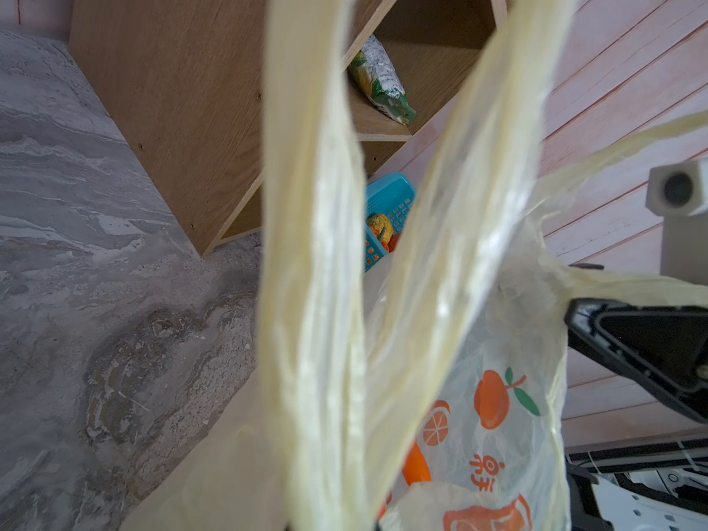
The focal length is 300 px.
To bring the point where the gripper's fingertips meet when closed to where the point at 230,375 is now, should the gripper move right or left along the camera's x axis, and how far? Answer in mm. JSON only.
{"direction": "left", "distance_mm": 111}

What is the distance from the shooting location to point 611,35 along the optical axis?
471mm

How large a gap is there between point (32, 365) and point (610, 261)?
0.763 metres

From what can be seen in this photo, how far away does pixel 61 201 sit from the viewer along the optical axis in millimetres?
239

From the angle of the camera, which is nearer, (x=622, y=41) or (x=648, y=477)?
(x=622, y=41)

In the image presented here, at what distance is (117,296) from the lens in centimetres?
23.6

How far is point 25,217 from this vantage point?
8.49 inches

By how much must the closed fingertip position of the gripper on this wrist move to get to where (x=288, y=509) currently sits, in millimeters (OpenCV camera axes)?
(-5, -6, -32)

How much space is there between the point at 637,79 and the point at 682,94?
0.057 metres

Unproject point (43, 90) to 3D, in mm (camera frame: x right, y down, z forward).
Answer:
(-305, -161, 271)

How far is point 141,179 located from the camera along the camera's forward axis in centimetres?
30.3

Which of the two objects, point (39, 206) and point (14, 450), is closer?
point (14, 450)

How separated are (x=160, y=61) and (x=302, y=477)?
0.328 m

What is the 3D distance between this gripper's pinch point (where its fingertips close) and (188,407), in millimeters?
205

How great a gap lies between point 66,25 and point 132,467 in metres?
0.462

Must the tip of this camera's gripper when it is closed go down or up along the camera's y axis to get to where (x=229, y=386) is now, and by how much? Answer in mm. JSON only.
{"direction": "down", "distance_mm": 54}

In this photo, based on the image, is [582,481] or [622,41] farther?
[622,41]

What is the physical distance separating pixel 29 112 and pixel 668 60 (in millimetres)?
771

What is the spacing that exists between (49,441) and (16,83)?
0.993 feet

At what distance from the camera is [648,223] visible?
52.2cm

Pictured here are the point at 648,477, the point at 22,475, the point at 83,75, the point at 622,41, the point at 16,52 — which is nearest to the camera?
the point at 22,475

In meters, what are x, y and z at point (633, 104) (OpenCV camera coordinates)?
(0.412, -0.222, 0.485)

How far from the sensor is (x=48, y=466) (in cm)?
16.7

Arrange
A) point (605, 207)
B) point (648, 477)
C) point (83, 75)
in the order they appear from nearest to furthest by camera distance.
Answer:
1. point (83, 75)
2. point (605, 207)
3. point (648, 477)

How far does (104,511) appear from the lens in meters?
0.176

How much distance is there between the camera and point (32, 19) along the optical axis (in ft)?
1.018

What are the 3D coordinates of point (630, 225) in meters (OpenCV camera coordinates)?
(0.452, -0.061, 0.532)
